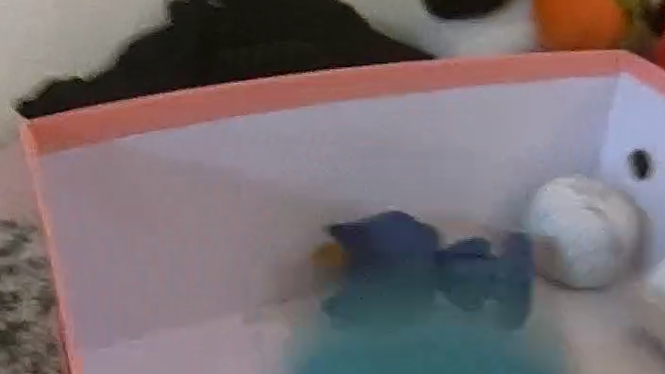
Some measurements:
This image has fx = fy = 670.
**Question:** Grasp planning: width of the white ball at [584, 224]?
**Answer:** 6.8 centimetres.

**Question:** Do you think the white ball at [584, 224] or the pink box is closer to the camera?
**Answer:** The pink box.

